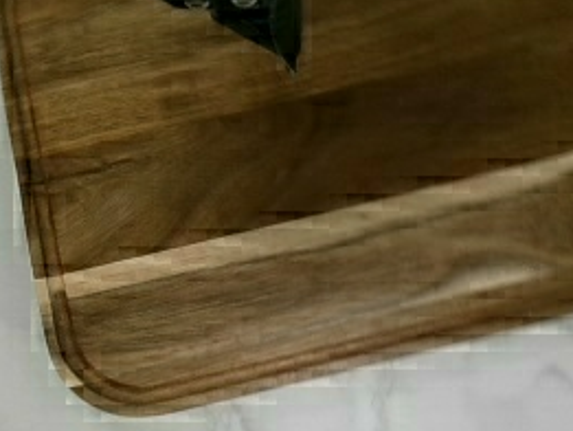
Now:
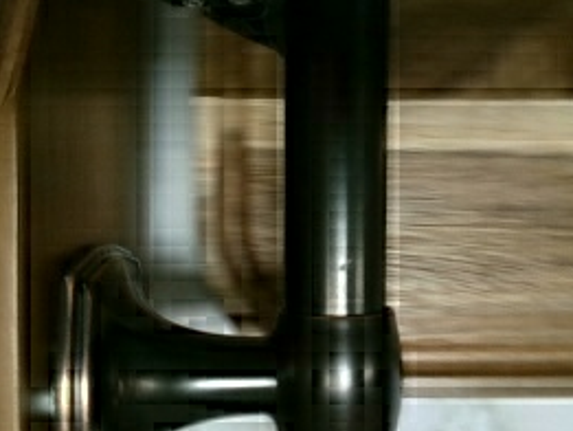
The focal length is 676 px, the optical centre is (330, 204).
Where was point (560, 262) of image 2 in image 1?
[245, 318]
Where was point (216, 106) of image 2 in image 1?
[50, 281]
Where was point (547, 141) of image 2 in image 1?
[224, 257]
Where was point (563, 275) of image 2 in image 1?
[248, 324]
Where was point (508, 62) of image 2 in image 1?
[195, 223]
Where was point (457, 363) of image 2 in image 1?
[202, 385]
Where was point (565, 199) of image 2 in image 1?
[240, 284]
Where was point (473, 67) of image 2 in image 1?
[178, 230]
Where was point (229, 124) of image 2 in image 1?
[58, 288]
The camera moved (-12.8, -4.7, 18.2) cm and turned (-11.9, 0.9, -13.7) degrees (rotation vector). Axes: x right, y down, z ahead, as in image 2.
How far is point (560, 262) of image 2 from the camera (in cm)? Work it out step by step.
Same point in image 1: (245, 318)
Lens distortion: small
Without the rotation = (245, 318) rotated by (11.9, -0.9, 13.7) degrees = (227, 154)
Shift in x = 227 − 560 = -333 px
Pixels from centre = 227 − 330 = -103 px
Depth = (focal length × move right − pixels from centre × move ahead) / shift = (676 × (-12.8) − (-103) × 18.2) / (-333) = (-8652.8 − (-1874.6)) / (-333) = -6778.2 / (-333) = 20.4 cm
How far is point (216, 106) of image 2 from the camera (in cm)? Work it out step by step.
Same point in image 1: (50, 281)
Lens distortion: small
Without the rotation = (50, 281) rotated by (11.9, -0.9, 13.7) degrees = (42, 70)
Shift in x = 42 − 216 = -174 px
Pixels from centre = 42 − 330 = -288 px
Depth = (focal length × move right − pixels from centre × move ahead) / shift = (676 × (-12.8) − (-288) × 18.2) / (-174) = (-8652.8 − (-5241.6)) / (-174) = -3411.2 / (-174) = 19.6 cm
